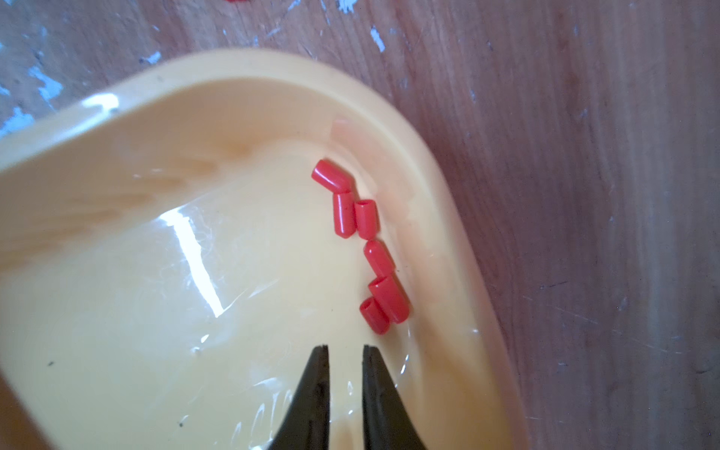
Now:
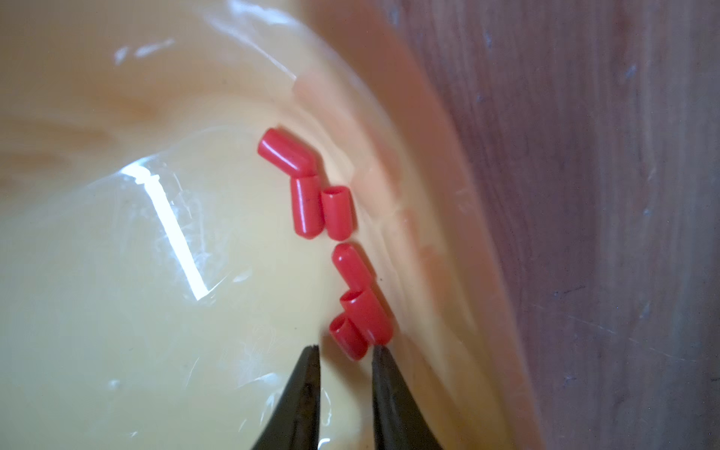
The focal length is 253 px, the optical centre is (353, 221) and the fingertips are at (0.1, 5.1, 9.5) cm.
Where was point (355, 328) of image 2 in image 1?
[380, 307]
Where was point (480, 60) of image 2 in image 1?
[467, 108]
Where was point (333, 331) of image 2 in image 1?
[362, 310]
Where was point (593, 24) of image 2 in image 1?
[550, 81]
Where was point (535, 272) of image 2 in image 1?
[523, 268]
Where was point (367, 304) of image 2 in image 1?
[388, 288]
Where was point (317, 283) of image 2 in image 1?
[350, 273]
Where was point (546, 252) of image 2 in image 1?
[531, 252]
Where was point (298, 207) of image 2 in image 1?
[338, 214]
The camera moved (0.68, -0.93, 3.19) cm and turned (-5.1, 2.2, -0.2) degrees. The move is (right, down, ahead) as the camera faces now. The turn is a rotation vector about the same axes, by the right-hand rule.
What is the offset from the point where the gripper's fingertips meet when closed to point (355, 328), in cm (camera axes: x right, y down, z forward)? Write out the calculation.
Match in image 1: (380, 307)
Lens distortion: small
With the camera's turn undone = (380, 307) rotated by (5.1, -2.2, 0.2) degrees = (369, 282)
Disparity in y = 282 - 328 = -46 px
Pixels from centre = 282 - 221 = 61 px
Depth = (focal length * move down - pixels from centre * move ahead) / disparity = (253 * (-0.93) - 61 * 3.19) / (-46) = (-235.29 - 194.59) / (-46) = -429.88 / (-46) = 9.3 cm
Right of the camera ~ 0.1 cm
Down from the camera ~ 3.7 cm
From the fingertips = (right, down, depth) - fingertips = (0.1, 3.7, 9.3) - (0.1, 5.1, 9.5) = (0.0, -1.4, -0.2) cm
Would closing now pinch that exact spot? maybe
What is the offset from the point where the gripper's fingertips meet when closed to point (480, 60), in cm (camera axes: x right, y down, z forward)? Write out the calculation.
Match in image 1: (467, 108)
Lens distortion: small
With the camera's turn undone = (467, 108) rotated by (5.1, -2.2, 0.2) degrees = (461, 82)
Disparity in y = 82 - 60 = 22 px
Pixels from centre = 82 - 221 = -139 px
Depth = (focal length * move down - pixels from centre * move ahead) / disparity = (253 * (-0.93) - (-139) * 3.19) / 22 = (-235.29 - (-443.41)) / 22 = 208.12 / 22 = 9.5 cm
Right of the camera ~ 4.7 cm
Down from the camera ~ -5.6 cm
From the fingertips = (right, down, depth) - fingertips = (4.7, -5.6, 9.5) - (0.1, 5.1, 9.5) = (4.6, -10.7, 0.0) cm
Would closing now pinch that exact spot? no
